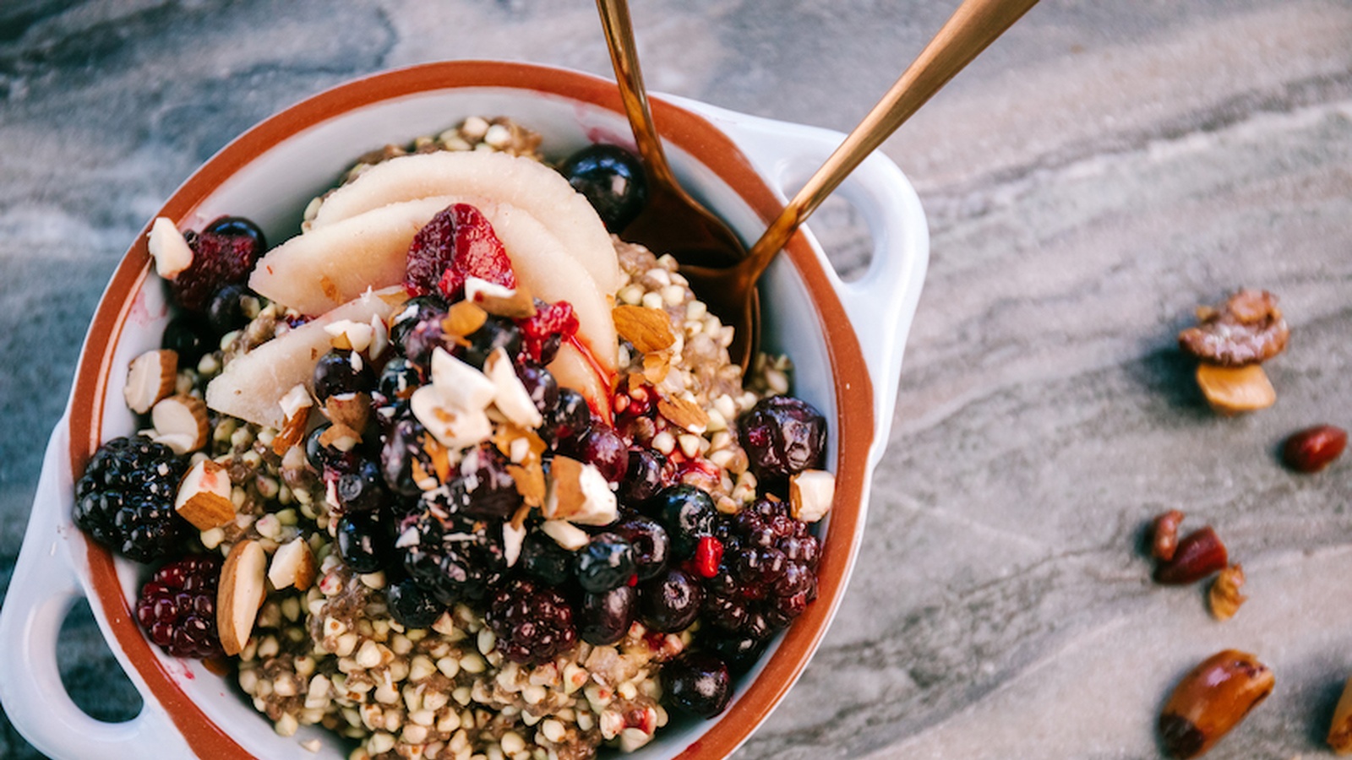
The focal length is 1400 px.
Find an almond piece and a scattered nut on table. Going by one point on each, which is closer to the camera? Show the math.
Almond piece: pixel (241, 594), depth: about 24.2 cm
Scattered nut on table: pixel (1213, 702), depth: about 29.7 cm
Comparison: 24.2 < 29.7
Closer: almond piece
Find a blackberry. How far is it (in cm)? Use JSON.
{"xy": [761, 571], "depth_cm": 23.5}
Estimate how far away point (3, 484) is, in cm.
29.4
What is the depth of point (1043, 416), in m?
0.309
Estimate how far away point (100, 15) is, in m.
0.308
